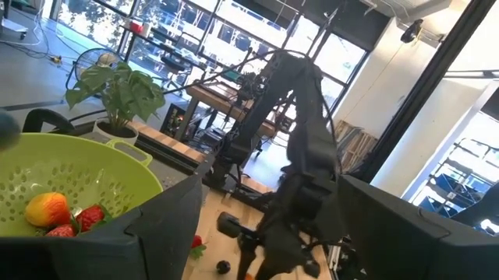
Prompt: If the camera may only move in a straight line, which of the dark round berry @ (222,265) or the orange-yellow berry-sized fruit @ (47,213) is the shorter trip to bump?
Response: the orange-yellow berry-sized fruit

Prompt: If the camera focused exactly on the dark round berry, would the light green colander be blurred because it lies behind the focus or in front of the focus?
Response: in front of the focus

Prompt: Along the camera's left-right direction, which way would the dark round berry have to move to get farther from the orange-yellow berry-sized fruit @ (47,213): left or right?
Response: right

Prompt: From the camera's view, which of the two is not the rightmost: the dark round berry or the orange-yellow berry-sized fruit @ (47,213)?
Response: the orange-yellow berry-sized fruit

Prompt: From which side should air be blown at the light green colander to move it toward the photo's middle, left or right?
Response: left

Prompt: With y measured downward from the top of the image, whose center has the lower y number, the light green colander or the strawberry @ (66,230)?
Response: the light green colander

